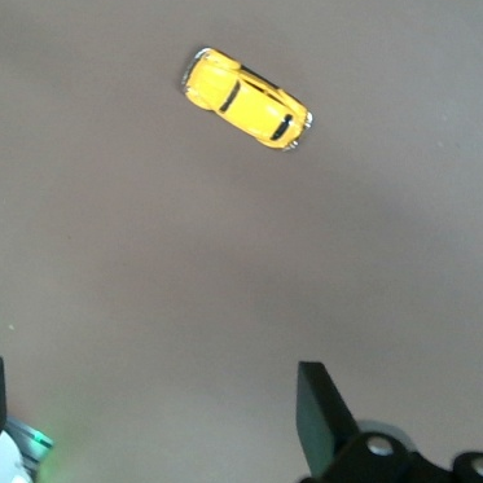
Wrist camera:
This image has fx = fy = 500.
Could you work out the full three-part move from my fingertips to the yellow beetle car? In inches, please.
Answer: Right 1.7 inches, then up 4.4 inches, then forward 10.0 inches.
